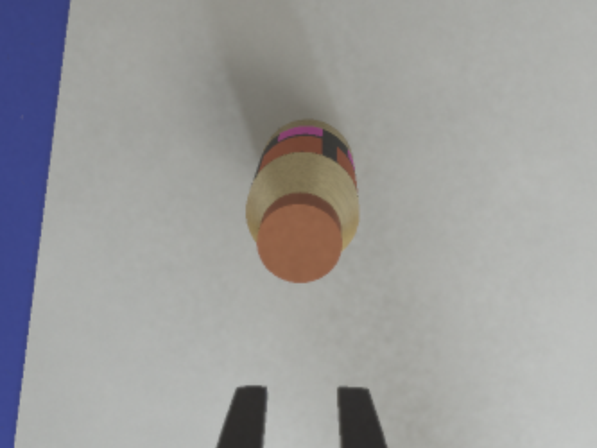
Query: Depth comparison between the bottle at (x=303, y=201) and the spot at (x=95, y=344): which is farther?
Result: The spot at (x=95, y=344).
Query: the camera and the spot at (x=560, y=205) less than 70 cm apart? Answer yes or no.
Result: Yes.
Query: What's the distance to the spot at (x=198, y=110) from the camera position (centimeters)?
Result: 32.5 cm.
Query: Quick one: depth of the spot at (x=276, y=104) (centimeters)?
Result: 32.3 cm.
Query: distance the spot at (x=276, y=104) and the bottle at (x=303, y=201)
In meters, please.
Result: 0.100 m.
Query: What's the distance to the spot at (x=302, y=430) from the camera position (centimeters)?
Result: 39.0 cm.
